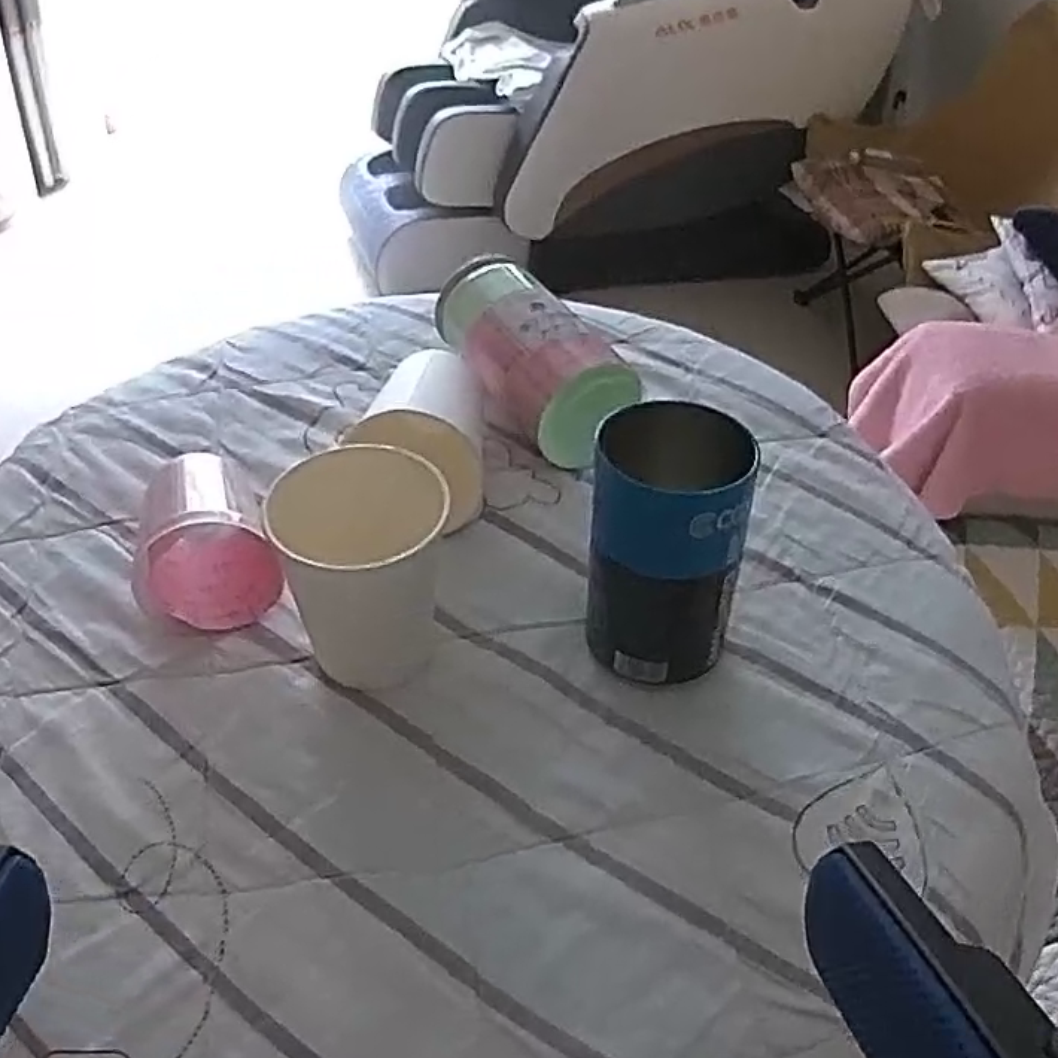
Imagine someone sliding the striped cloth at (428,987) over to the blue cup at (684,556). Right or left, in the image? Right
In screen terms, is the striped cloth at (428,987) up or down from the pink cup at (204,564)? Down
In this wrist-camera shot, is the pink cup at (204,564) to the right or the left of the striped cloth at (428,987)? Left
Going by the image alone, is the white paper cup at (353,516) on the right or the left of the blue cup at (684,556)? Left
